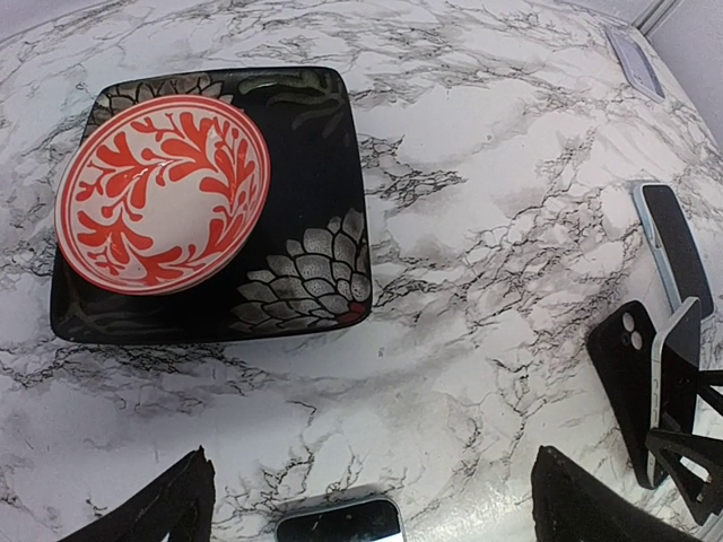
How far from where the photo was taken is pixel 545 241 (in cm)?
27.2

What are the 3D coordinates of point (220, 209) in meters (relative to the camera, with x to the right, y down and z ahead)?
(-0.084, -0.039, 0.205)

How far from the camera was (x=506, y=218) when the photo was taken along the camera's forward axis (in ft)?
0.89

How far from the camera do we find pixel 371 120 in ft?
0.91

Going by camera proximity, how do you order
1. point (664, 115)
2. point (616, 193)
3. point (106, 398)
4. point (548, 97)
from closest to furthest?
point (106, 398) < point (616, 193) < point (548, 97) < point (664, 115)

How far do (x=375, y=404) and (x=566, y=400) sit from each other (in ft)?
0.45

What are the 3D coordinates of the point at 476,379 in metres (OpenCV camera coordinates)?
(0.068, 0.064, 0.229)

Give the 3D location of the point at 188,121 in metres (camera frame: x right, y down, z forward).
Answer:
(-0.103, -0.089, 0.188)

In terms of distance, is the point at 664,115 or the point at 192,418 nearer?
the point at 192,418

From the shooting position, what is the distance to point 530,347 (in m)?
0.24

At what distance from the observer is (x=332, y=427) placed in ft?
0.67

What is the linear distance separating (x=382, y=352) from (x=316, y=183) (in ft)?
0.37

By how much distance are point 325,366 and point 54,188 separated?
241 mm

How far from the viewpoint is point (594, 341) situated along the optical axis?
0.25 m

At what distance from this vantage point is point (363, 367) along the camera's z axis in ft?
0.72

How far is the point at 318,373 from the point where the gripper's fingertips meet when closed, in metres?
0.12

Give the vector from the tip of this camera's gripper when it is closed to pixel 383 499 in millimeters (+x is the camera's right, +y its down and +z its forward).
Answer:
(7, 68, 93)

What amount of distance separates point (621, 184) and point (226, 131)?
1.167 feet

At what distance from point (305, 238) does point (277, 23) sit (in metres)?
0.23

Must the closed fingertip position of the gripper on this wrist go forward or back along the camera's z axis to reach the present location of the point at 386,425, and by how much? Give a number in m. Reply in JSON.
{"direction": "forward", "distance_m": 0.118}

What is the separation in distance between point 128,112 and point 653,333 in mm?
412

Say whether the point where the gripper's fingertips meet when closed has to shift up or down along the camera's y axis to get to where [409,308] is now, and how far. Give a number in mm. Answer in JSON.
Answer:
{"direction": "up", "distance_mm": 34}

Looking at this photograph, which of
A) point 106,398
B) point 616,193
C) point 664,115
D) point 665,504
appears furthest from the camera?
point 664,115

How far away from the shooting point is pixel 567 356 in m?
0.25

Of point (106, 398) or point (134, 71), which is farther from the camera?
point (134, 71)

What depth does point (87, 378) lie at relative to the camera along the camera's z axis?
0.601 ft

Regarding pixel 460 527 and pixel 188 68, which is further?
pixel 188 68
